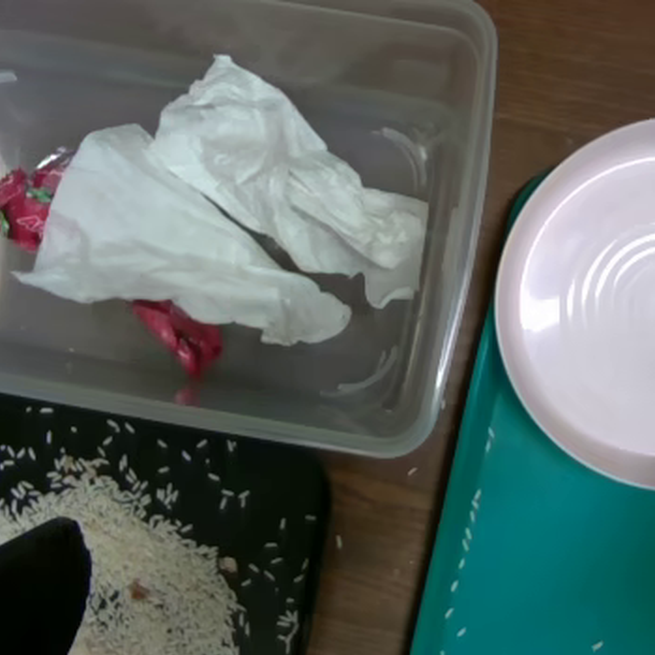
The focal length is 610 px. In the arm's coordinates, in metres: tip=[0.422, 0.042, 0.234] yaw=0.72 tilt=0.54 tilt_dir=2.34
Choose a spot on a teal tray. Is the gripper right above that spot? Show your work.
Teal tray: at (556, 607)
Going straight down, the gripper lands at: (388, 460)
Offset right in the image ≈ 0.088 m
Offset up in the image ≈ -0.086 m
Image right, in the arm's axes = (cos(yaw), sin(yaw)) = (cos(0.72), sin(0.72)) = (0.752, 0.659)
Image up, in the arm's axes = (-sin(yaw), cos(yaw)) = (-0.659, 0.752)
Move = offset right × image right + offset up × image up = 0.088 × (0.752, 0.659) + (-0.086) × (-0.659, 0.752) = (0.123, -0.007) m
Target = tip + move = (0.422, 0.042) + (0.123, -0.007) = (0.545, 0.035) m
Length of the move = √(0.123² + (-0.007)²) = 0.123 m
Lined up (within 0.02 m)? 0.123 ≥ 0.02, so no
